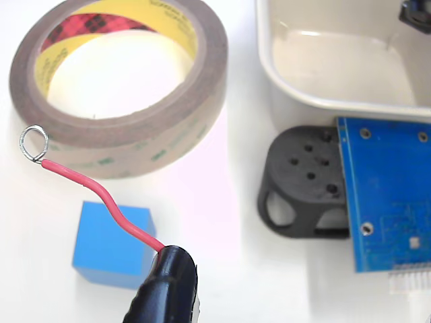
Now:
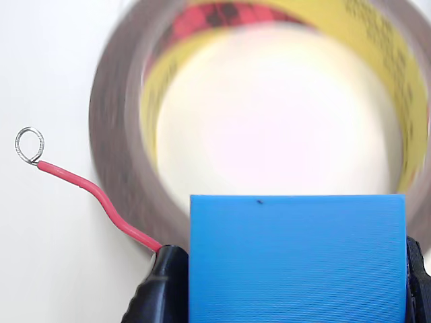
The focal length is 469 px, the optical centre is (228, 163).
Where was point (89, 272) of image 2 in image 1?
[9, 158]
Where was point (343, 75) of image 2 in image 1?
[169, 53]
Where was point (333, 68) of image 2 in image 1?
[164, 50]
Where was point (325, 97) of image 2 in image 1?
[155, 66]
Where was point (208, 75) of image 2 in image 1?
[90, 54]
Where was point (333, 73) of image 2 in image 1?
[164, 52]
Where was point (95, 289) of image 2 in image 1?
[10, 167]
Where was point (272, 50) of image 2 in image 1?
[129, 41]
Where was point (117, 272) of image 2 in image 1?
[24, 157]
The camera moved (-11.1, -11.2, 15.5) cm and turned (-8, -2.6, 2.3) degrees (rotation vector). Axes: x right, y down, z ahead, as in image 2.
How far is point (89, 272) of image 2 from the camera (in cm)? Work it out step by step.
Match in image 1: (9, 158)
Lens distortion: too large to triangulate
Depth ≈ 23.9 cm
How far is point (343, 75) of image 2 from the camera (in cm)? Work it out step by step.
Match in image 1: (169, 53)
Lens distortion: too large to triangulate
Depth ≈ 26.7 cm
